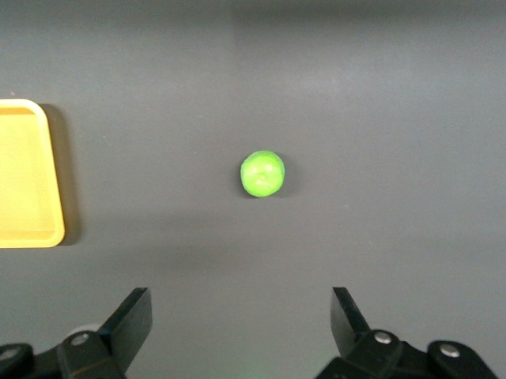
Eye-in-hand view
Is the breadth of the apple @ (261, 173) smaller than 150 millimetres? True or false? true
Work out which of the apple @ (261, 173) and the tray @ (28, 174) is closer to the camera. apple
